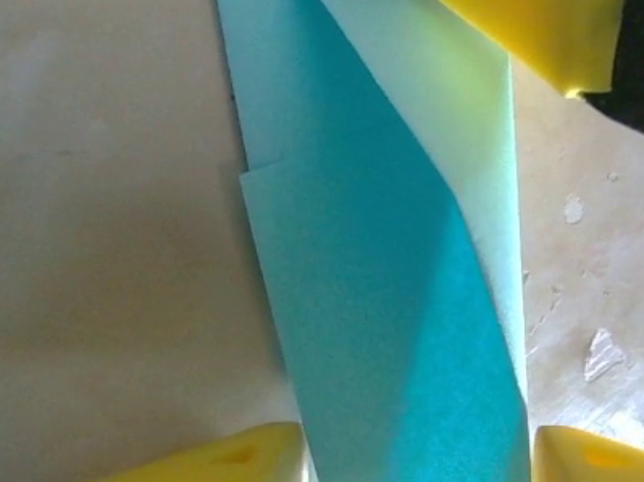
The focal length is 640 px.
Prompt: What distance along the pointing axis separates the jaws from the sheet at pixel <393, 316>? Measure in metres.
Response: 0.009 meters.

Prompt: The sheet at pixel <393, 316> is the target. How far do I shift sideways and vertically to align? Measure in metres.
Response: Left: 0.004 meters, up: 0.019 meters.

